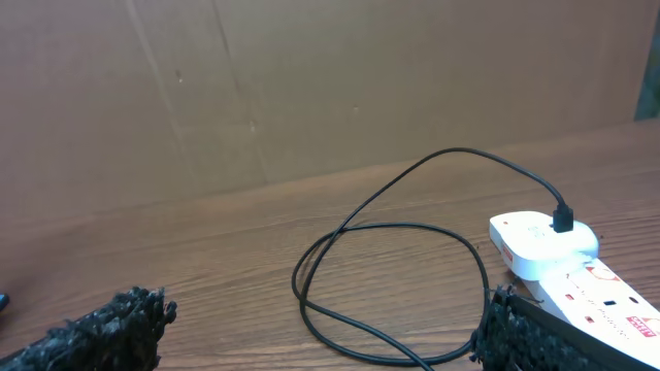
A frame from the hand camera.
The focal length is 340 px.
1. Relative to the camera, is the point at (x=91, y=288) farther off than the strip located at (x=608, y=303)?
yes
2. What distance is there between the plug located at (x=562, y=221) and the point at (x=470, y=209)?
162 mm
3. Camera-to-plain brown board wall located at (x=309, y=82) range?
574 mm
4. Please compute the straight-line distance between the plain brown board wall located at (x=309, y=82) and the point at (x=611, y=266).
469 mm
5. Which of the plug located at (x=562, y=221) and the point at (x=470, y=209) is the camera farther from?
the point at (x=470, y=209)
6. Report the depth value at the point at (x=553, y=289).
273 mm
